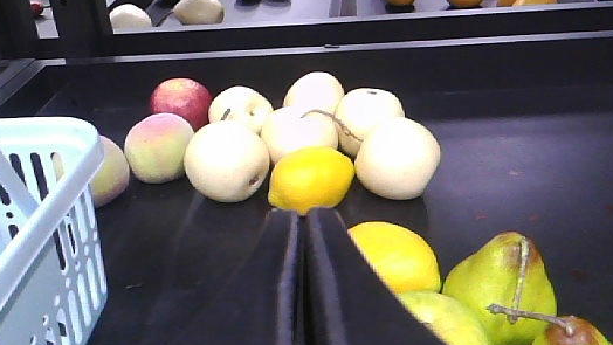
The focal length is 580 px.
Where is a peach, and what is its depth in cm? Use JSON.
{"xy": [156, 142], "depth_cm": 61.7}
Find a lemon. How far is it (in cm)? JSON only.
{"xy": [312, 177], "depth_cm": 54.3}
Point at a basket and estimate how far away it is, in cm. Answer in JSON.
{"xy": [15, 280], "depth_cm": 30.5}
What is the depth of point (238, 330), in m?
0.074
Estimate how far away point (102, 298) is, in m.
0.460
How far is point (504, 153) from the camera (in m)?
0.649
